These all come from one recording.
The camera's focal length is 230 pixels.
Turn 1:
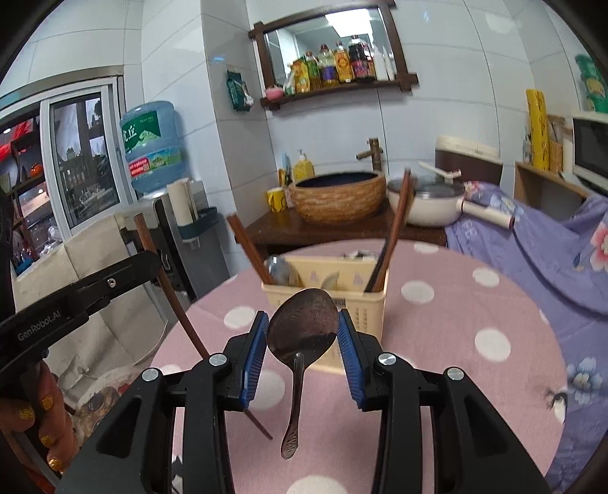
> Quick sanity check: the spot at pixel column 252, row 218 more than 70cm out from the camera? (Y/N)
Y
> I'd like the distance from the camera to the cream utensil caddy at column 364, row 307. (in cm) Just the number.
22.7
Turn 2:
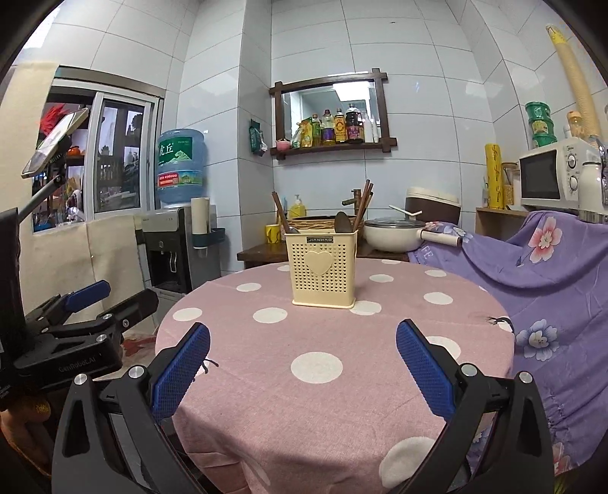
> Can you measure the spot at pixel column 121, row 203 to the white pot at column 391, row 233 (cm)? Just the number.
136.6
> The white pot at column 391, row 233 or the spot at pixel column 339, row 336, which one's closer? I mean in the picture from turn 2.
spot at pixel column 339, row 336
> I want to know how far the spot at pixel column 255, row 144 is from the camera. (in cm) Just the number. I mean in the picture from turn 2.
114.9
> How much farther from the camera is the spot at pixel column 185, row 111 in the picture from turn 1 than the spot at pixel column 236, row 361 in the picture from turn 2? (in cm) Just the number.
48.2
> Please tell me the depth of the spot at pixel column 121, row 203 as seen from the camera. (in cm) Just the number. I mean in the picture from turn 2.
97.2
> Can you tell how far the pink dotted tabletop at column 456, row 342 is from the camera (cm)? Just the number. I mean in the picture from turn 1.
29.4
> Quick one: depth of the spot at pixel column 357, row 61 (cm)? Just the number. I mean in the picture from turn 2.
109.9
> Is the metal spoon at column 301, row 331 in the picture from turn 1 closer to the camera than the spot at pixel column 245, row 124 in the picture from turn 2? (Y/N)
Y
